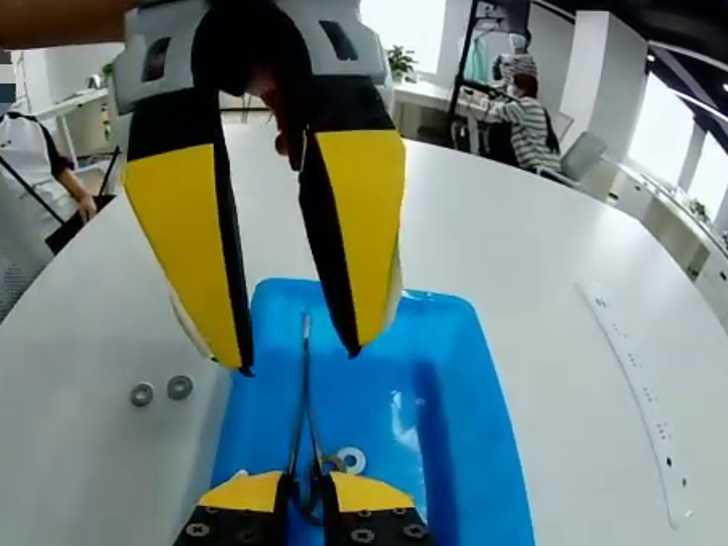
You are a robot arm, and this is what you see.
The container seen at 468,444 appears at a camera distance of 15.2 cm.
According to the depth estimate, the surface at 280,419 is 16.5 cm from the camera.
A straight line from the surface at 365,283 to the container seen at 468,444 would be 12.5 cm long.
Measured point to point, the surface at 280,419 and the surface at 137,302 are 14.7 cm apart.
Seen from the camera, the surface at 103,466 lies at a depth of 11.6 cm.
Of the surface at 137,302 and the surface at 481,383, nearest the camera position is the surface at 481,383.
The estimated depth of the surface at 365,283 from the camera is 7.5 cm.
